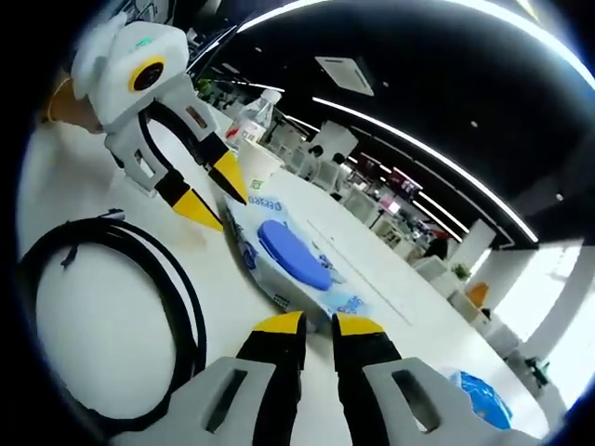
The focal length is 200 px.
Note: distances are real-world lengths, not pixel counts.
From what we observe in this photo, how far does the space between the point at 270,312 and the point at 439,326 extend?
499 mm

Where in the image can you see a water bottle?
[256, 116]

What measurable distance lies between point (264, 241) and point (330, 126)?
16.048 feet

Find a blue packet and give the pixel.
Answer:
(478,390)

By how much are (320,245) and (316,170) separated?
292.0 cm

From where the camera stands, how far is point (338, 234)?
56.1 cm

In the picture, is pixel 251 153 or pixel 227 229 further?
pixel 251 153

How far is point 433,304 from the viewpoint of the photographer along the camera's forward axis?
1.969 feet

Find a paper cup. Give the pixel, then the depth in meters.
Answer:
(256, 163), 0.267 meters

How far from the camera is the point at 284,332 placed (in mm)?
87

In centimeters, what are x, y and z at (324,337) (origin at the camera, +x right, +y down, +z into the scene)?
(1.1, 10.6, 16.6)

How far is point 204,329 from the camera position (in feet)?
0.315

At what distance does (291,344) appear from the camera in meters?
0.076

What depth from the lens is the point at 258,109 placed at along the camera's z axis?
29.3 centimetres

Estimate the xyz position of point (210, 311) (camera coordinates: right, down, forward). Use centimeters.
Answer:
(-7.3, 6.1, 11.6)

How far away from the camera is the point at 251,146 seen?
0.867 ft

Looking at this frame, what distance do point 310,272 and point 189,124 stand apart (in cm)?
18.9

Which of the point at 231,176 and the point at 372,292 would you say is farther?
the point at 372,292

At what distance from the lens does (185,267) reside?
0.132 m

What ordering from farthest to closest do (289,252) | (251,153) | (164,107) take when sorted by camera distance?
(251,153), (289,252), (164,107)
